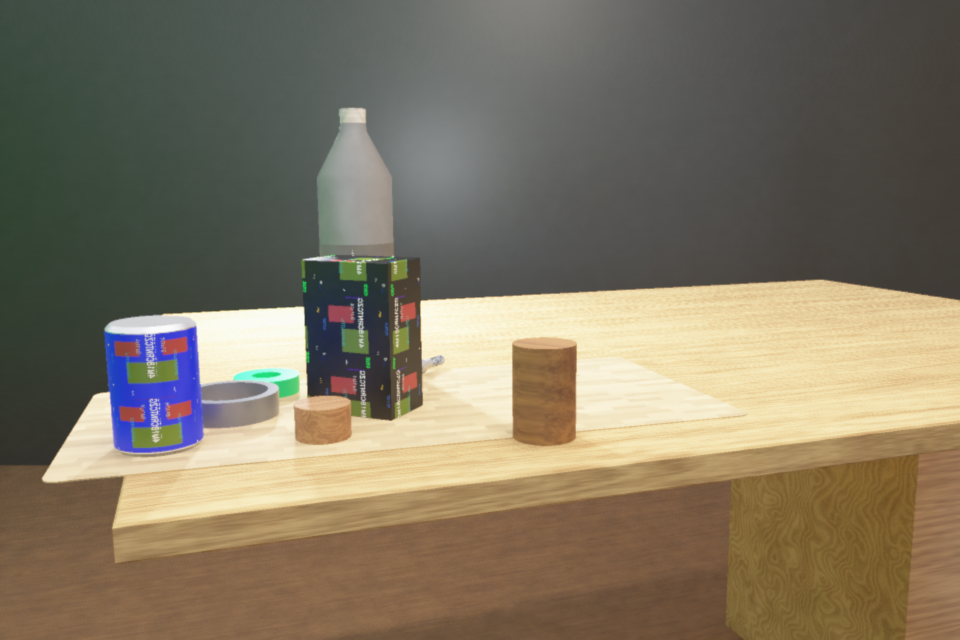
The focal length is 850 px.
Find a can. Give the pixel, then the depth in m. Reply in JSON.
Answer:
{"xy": [154, 385], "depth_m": 0.701}

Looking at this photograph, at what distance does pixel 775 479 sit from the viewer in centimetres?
185.5

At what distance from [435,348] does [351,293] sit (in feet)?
1.239

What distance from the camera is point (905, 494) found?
151.1cm

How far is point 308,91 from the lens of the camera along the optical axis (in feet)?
10.063

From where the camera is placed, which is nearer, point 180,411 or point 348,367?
point 180,411

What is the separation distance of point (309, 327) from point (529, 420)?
24.8 centimetres

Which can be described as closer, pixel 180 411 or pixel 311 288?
pixel 180 411

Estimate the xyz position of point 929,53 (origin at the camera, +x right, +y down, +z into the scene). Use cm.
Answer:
(158.9, -94.2, 300.9)

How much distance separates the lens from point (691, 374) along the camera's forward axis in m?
1.007

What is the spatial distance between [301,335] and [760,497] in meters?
1.155

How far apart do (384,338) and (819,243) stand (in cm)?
269.1

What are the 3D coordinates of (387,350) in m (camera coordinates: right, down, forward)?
(-0.087, 0.029, 0.804)

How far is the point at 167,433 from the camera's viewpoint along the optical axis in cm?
71.1

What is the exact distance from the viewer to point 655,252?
3.137 metres

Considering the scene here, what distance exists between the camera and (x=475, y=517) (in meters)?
2.756

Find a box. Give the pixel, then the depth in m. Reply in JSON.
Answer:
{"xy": [364, 332], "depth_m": 0.812}

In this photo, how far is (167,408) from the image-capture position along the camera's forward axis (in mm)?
708

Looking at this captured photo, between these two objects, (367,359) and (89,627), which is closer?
(367,359)
